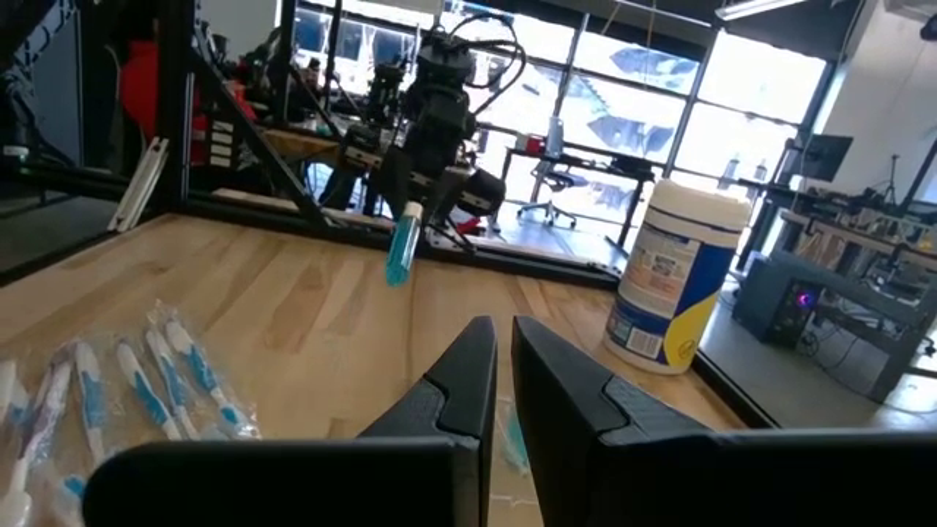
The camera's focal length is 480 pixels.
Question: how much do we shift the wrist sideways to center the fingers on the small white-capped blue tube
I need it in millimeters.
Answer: left by 66 mm

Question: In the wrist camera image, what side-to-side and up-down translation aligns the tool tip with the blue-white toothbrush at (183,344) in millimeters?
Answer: left by 247 mm, down by 150 mm

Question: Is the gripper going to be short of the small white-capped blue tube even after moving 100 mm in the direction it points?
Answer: yes

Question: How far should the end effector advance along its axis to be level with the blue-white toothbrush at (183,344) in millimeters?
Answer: 251 mm

